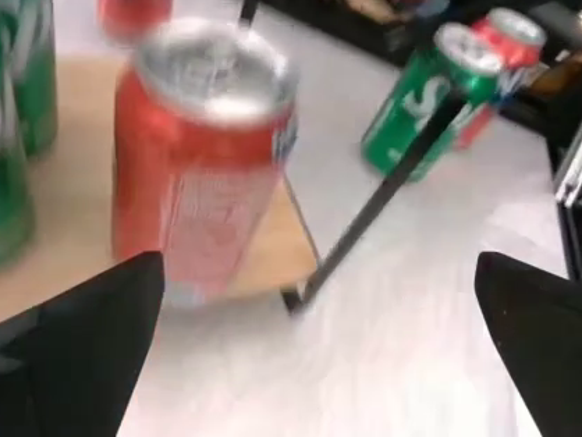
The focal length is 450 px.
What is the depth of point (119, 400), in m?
0.085
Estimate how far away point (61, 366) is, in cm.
6.6
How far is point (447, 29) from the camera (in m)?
0.333
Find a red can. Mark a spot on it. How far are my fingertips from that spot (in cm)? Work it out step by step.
Where the fingertips would meet: pixel (317, 269), depth ~ 11.0 cm
Red can: pixel (199, 151), depth ~ 13.8 cm
Ahead = object depth - fingertip depth = 13.8 - 11.0 = 2.8 cm
Right of the fingertips ~ -3.3 cm
Down from the fingertips ~ -3.1 cm
Straight-line distance = sqrt(ahead**2 + right**2 + down**2) = sqrt(2.8**2 + (-3.3)**2 + (-3.1)**2) = 5.3 cm
